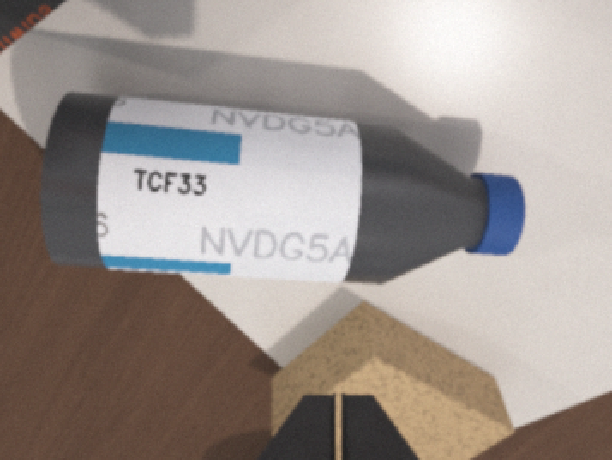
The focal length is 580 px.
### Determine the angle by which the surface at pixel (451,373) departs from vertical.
~0°

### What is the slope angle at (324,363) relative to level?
~90°

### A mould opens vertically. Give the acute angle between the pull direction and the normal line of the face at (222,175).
~45°

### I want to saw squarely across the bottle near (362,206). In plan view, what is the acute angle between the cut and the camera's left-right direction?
~79°

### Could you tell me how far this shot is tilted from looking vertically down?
~39°

